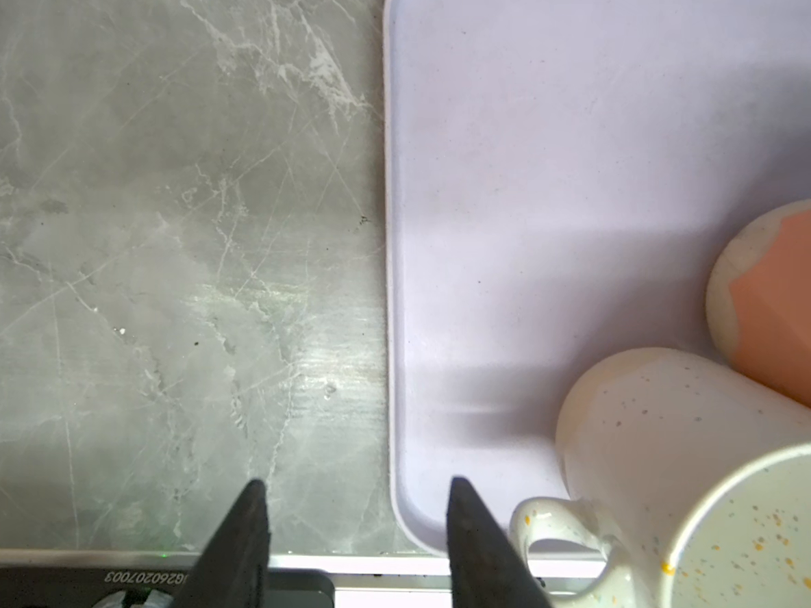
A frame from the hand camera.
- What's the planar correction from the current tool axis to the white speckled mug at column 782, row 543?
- 16.6 centimeters to the right; 9.1 centimeters down
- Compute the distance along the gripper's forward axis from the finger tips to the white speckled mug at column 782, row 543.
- 4.9 centimeters
